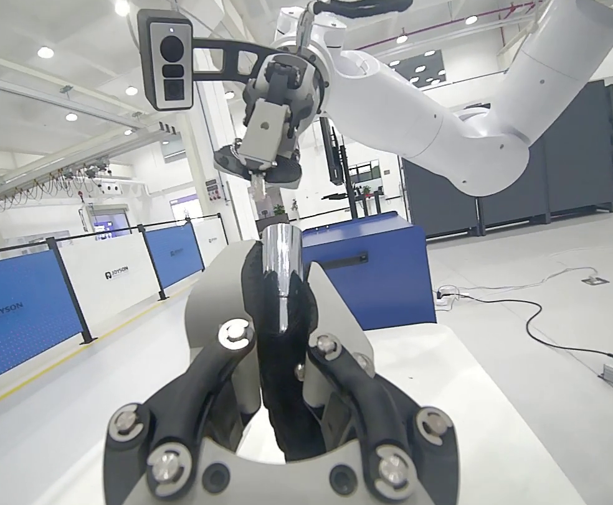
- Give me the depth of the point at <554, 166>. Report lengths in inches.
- about 140.2 inches
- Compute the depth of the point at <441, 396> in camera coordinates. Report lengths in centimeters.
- about 43.0 centimeters
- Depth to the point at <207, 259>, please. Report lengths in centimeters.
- about 587.2 centimeters
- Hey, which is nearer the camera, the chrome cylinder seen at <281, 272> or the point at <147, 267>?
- the chrome cylinder seen at <281, 272>
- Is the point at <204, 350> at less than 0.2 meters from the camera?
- yes
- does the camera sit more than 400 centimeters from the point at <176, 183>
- yes
